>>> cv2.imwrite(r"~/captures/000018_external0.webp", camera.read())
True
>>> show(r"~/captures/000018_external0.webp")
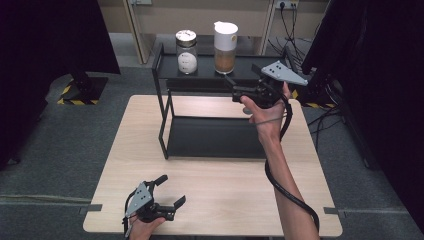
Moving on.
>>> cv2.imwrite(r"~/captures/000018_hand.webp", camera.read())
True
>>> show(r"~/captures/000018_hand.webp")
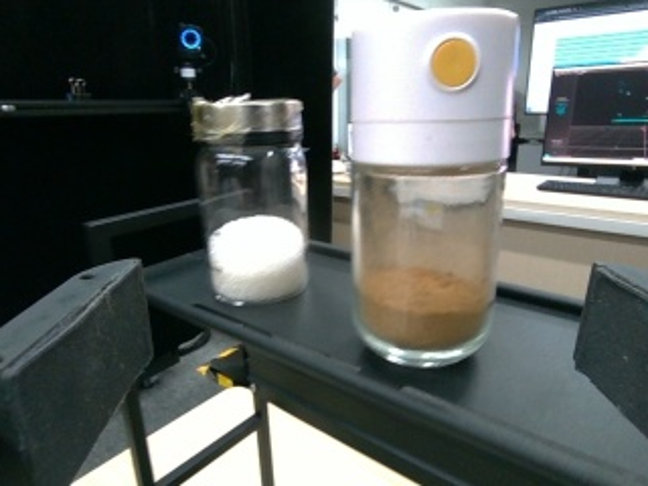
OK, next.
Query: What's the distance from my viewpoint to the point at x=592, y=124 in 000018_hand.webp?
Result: 1.61 metres
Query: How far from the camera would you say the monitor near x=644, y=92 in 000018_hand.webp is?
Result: 1.52 metres
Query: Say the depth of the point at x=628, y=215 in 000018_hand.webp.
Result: 1.27 metres
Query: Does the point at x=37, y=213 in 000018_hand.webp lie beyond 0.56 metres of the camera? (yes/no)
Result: yes
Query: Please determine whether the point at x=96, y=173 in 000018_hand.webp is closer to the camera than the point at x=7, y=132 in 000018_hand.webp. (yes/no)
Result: no
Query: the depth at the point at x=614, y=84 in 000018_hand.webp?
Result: 1.55 metres
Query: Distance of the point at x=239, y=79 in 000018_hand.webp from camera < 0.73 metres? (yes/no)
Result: no
